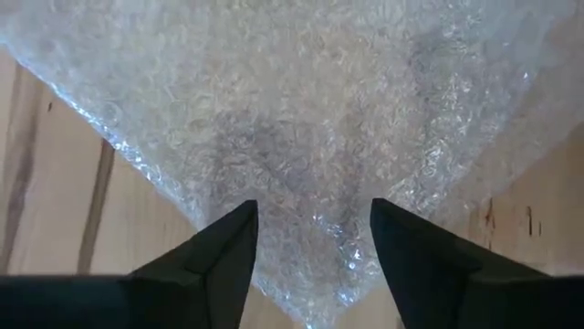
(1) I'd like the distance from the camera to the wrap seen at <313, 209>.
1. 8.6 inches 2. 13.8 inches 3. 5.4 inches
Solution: 3.
